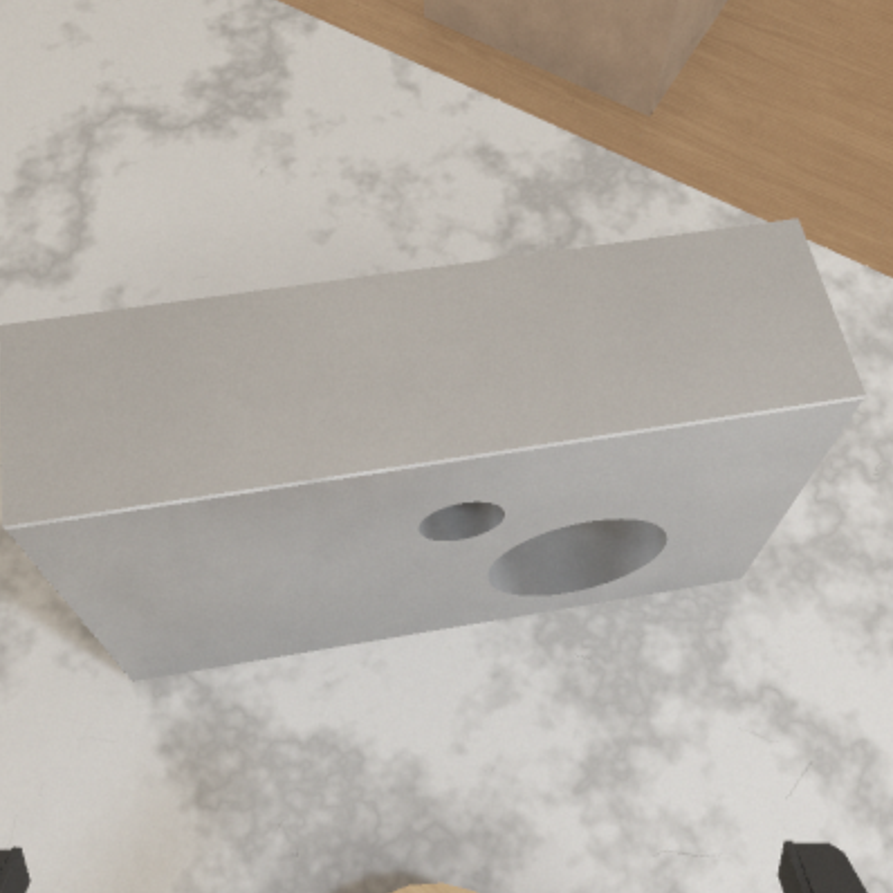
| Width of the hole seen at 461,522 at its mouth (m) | 0.02 |
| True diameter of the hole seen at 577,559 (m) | 0.05 |
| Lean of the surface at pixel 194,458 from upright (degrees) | 90 |
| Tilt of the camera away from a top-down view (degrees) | 29 |
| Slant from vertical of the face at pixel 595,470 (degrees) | 0 |
